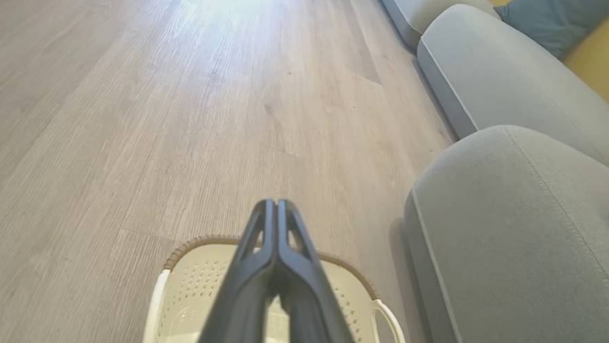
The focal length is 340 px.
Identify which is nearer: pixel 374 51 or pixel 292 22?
pixel 292 22

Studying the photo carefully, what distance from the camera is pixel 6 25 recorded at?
0.691 metres

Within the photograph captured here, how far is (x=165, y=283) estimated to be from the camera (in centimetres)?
35.7

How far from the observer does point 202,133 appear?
0.746 m

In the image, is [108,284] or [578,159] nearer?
[108,284]

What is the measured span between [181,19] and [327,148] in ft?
2.046

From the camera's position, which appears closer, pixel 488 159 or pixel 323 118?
pixel 488 159

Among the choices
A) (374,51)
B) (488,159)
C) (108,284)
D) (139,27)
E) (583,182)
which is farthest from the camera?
(374,51)

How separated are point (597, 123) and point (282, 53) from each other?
971 mm

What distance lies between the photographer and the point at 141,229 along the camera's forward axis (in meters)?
0.539

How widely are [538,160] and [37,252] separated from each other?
77.4cm

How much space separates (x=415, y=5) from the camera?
181.0 centimetres

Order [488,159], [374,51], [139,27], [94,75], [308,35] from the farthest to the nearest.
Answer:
[374,51]
[308,35]
[139,27]
[94,75]
[488,159]

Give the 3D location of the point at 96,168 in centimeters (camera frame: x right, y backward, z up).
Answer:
(-37.1, -57.3, 0.5)

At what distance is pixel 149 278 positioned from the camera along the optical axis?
0.493 m

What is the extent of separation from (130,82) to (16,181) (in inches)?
13.44

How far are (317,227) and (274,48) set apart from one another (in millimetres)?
735

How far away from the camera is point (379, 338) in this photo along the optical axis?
0.449 meters

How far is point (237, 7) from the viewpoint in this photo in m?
1.267

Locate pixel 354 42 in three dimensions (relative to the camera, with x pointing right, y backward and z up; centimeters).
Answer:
(22.9, -156.8, 60.0)

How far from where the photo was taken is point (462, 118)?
1.291 m

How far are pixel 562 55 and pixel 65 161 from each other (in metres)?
1.994

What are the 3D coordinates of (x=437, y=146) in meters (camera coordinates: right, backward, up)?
(0.479, -1.246, 0.092)
